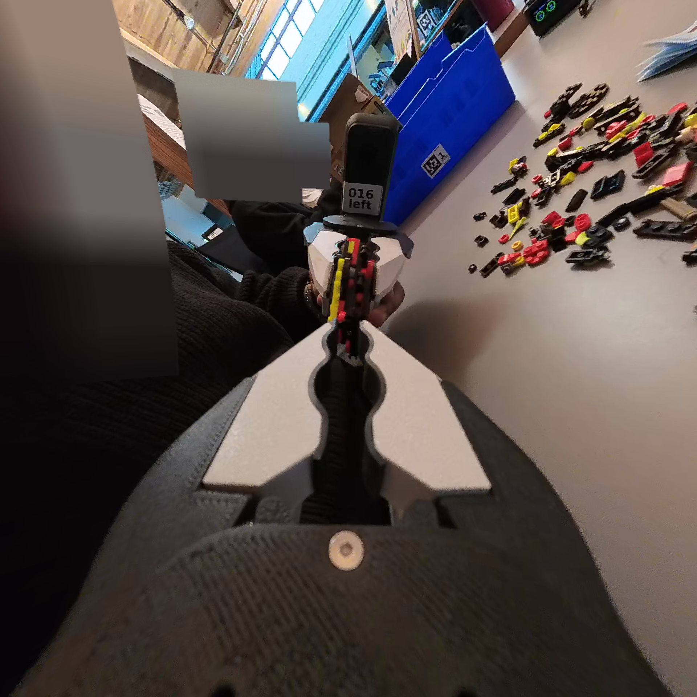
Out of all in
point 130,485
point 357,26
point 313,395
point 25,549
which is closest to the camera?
point 313,395

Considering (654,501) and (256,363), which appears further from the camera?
(256,363)

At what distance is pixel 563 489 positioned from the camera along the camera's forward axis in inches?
5.09

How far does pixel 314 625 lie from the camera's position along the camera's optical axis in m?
0.042

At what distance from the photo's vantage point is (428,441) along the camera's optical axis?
7.4cm

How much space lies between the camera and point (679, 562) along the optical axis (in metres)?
0.095

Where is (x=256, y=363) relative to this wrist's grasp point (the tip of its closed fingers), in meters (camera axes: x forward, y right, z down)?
(0.128, -0.088, 0.029)

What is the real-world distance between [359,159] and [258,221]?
933 millimetres

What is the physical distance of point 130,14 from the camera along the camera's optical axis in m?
3.085

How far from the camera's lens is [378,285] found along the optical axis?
183 millimetres

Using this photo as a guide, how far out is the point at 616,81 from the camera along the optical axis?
26.7 cm

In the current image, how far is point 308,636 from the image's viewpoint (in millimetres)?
41

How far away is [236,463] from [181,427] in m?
0.157

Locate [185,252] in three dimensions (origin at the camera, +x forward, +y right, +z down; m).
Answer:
(0.348, -0.194, -0.114)

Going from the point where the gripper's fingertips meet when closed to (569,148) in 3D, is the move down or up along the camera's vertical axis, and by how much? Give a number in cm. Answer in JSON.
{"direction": "up", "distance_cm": 16.9}

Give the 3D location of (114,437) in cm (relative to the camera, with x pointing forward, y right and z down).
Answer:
(16.9, -13.6, 5.2)

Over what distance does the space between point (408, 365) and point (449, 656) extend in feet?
0.235

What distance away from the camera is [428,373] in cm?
9.7

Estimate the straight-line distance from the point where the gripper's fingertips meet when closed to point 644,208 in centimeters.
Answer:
18.9

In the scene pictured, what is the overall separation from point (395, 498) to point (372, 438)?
1.6cm

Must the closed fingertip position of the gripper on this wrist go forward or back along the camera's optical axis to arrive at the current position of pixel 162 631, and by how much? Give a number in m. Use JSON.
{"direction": "back", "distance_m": 0.111}

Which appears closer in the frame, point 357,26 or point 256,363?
point 256,363

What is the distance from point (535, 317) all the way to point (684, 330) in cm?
7.0

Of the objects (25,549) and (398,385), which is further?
(25,549)

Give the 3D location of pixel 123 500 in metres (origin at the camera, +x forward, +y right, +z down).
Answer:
(0.159, -0.122, 0.083)

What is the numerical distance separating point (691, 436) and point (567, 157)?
0.253 meters

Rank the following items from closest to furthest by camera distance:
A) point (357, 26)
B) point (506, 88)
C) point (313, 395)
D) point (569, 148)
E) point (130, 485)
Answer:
point (313, 395), point (130, 485), point (569, 148), point (506, 88), point (357, 26)
